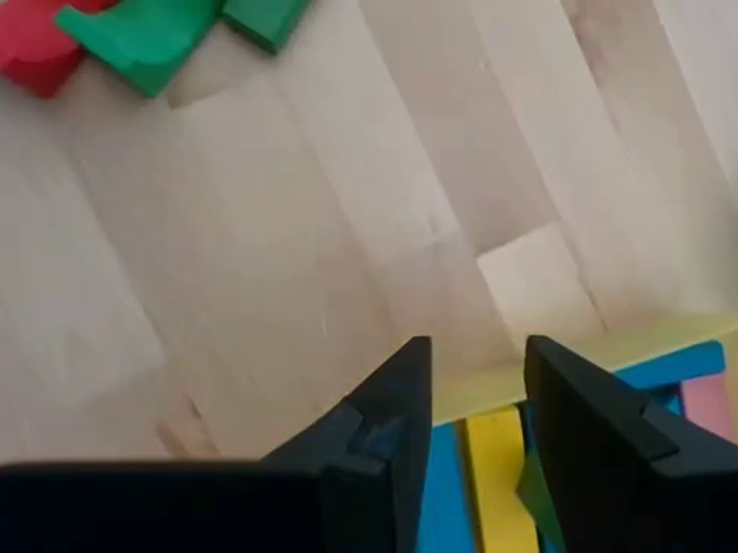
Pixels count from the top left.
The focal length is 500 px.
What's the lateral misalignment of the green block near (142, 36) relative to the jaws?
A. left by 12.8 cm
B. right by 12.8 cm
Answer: A
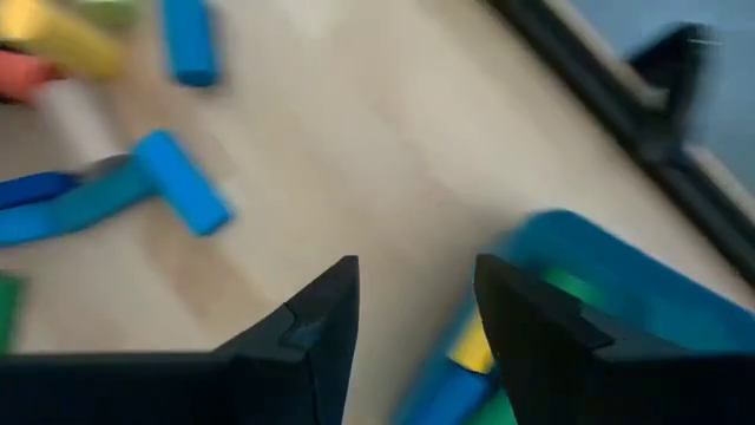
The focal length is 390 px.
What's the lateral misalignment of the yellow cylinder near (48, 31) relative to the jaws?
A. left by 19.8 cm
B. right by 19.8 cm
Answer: A
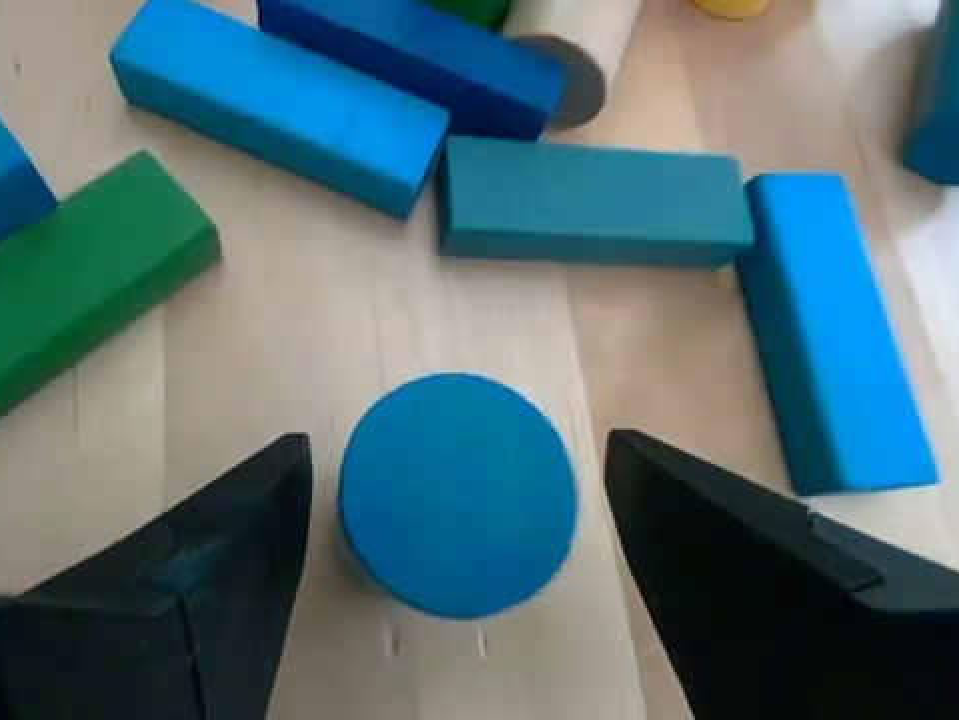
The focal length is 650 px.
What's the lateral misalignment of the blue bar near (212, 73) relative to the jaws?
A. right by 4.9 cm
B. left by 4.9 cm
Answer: B
